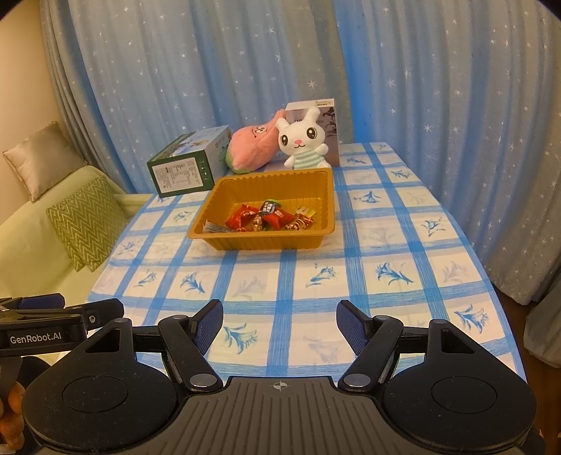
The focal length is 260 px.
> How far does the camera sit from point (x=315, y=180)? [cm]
57.5
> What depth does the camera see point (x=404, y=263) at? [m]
0.418
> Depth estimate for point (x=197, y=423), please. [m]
0.042
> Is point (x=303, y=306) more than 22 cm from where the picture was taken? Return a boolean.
true
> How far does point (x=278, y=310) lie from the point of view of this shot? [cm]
39.7
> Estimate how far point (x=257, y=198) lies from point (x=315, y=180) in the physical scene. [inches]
5.8
